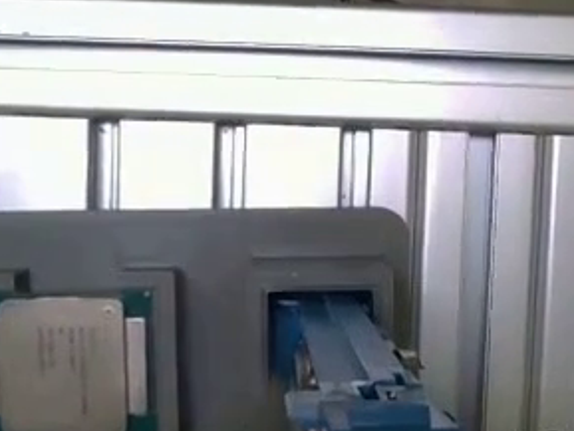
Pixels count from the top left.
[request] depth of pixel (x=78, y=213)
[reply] 24.5 cm
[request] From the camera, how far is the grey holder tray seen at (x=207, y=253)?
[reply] 24.4 cm
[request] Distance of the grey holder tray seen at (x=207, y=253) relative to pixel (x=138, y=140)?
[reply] 4.3 cm
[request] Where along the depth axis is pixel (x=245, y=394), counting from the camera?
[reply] 24.1 cm
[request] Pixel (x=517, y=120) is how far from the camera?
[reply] 25.2 cm
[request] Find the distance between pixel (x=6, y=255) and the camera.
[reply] 24.4 cm
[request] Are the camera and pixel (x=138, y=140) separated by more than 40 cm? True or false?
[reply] false
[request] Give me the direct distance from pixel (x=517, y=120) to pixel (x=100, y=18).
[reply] 13.7 cm
